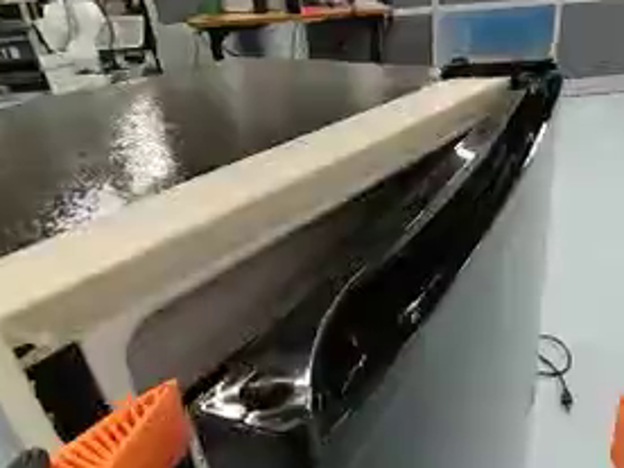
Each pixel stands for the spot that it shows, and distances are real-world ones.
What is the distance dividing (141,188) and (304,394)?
162 mm

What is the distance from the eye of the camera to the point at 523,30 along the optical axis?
369.5 cm

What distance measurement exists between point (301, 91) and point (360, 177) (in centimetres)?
19.2

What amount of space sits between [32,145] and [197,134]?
0.366ft

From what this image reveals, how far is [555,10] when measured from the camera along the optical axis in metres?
3.648

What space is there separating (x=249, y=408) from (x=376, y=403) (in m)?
0.057

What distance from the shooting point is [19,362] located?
0.202 meters

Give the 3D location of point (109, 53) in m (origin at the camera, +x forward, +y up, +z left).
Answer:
(2.819, 0.833, 0.920)

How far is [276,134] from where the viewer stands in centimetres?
36.9

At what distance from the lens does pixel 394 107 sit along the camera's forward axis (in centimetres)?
40.8

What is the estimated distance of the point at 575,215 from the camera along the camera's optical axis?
6.798 feet

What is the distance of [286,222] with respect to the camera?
0.285 meters

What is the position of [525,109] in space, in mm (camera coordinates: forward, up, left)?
(428, 102, -175)

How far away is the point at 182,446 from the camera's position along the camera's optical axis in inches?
7.30

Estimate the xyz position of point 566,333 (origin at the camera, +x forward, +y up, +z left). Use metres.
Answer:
(1.386, -0.276, -0.706)

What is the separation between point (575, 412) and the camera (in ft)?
3.677
